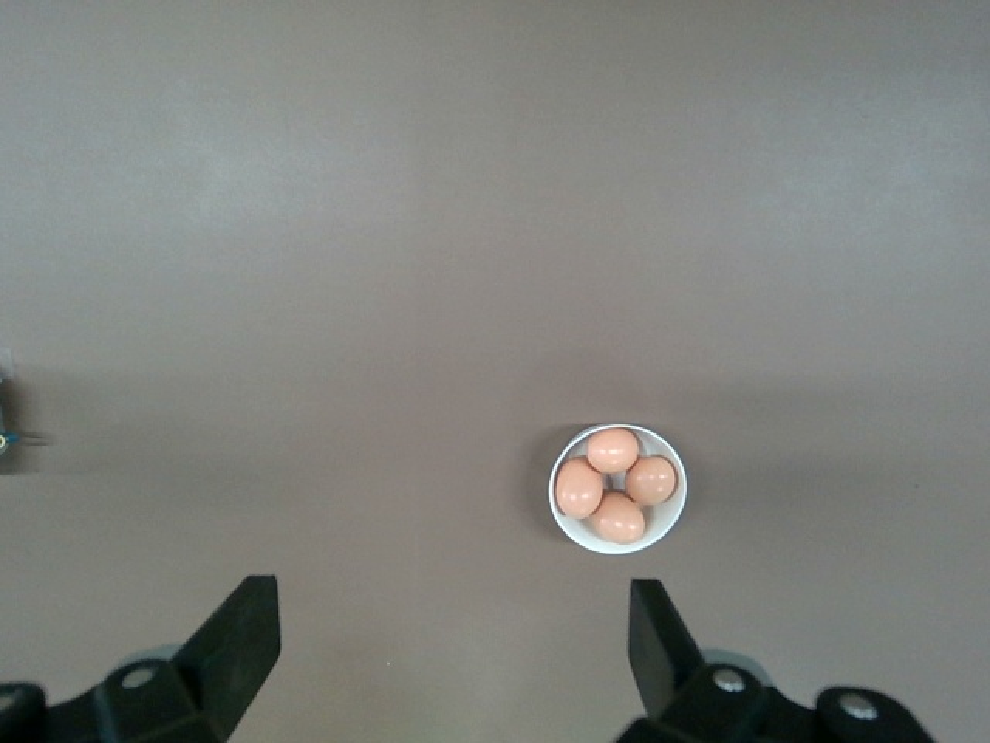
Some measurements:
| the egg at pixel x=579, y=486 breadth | 4.0 cm |
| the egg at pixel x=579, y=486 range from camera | 51.7 cm |
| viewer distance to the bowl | 53.0 cm |
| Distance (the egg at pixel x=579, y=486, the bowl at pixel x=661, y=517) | 8.2 cm |
